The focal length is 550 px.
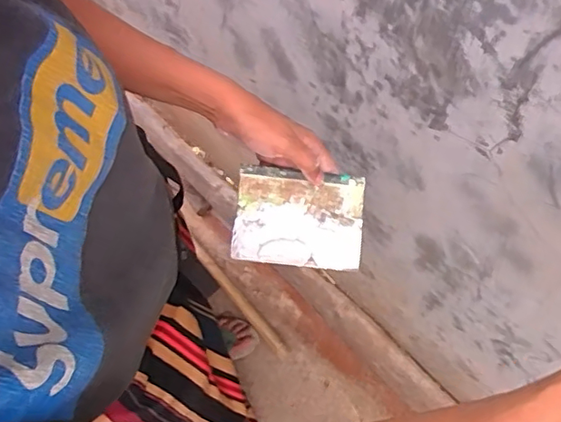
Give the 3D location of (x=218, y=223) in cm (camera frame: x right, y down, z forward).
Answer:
(-15.0, 3.1, 133.6)

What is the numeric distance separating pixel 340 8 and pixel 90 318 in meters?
0.37

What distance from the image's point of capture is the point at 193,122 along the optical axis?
130.0 cm

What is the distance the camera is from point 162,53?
0.47m

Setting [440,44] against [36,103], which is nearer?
[36,103]

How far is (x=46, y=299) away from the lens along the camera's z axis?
28.6 cm

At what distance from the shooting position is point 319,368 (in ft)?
4.06

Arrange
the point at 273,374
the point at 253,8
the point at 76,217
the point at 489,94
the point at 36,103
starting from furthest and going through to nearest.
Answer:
1. the point at 273,374
2. the point at 253,8
3. the point at 489,94
4. the point at 76,217
5. the point at 36,103

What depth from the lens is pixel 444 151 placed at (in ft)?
1.86

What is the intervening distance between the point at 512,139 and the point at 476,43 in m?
0.09

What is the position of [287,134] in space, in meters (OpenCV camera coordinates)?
(0.006, -0.065, 0.471)

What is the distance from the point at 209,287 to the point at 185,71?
271mm

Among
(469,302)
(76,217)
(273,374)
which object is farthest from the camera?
(273,374)

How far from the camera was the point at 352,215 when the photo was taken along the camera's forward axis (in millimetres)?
508

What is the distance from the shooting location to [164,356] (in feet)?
2.11

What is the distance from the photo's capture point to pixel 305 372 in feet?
4.08

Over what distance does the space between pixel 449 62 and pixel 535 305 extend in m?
0.32

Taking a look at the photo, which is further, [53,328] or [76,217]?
[76,217]

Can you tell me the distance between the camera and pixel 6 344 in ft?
0.83

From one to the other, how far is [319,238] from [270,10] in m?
0.29

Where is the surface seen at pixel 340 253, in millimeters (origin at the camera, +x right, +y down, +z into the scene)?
(55, 39, 498)

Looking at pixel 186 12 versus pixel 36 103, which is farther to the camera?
pixel 186 12

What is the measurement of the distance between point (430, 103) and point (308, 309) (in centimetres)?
81.4
